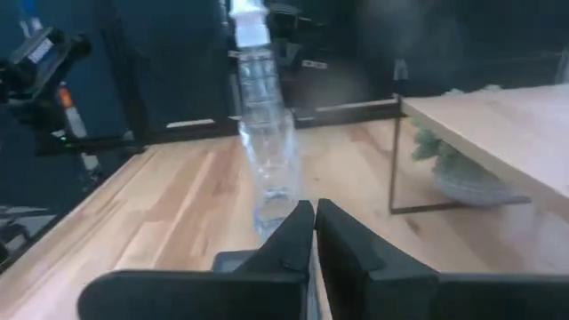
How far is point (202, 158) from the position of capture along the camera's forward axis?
1.992 feet

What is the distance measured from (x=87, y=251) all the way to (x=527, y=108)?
503mm

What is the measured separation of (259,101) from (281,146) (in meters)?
0.051

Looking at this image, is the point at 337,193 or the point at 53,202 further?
the point at 53,202

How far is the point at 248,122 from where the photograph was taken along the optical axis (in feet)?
0.956

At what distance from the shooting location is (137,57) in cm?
67.0

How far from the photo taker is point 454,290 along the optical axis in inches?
1.35

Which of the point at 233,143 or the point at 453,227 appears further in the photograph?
the point at 233,143

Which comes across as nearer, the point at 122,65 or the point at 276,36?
the point at 276,36

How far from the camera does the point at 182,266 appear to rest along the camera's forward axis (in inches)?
12.69

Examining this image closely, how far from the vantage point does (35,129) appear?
2.285 feet

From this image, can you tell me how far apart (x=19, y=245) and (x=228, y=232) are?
274 millimetres

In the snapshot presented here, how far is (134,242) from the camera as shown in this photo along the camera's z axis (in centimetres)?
36.9

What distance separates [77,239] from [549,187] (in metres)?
0.491

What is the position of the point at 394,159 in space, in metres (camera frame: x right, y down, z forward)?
(0.186, -0.004, 0.496)

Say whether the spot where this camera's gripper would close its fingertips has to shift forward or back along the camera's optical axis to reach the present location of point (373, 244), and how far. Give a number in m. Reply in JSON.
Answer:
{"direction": "back", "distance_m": 0.040}

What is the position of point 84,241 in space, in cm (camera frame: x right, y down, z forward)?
(-27.2, 10.6, 38.1)

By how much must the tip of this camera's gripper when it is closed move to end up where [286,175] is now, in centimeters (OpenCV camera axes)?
(-1.1, -0.4, 20.5)

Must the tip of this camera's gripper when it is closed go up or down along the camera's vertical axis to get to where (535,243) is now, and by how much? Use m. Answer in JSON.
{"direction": "down", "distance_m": 0.068}

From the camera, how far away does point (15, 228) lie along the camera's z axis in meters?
0.374

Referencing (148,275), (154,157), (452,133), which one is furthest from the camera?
(154,157)

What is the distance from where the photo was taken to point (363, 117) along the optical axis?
74.9 centimetres

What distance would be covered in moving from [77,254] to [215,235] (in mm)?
173

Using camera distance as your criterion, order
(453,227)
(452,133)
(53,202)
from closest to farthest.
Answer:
(452,133) < (453,227) < (53,202)

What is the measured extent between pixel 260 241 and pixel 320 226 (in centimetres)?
27.5

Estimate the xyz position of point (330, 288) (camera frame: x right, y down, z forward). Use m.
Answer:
(0.013, 0.037, 0.083)

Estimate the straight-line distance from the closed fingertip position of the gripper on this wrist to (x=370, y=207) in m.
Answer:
0.303
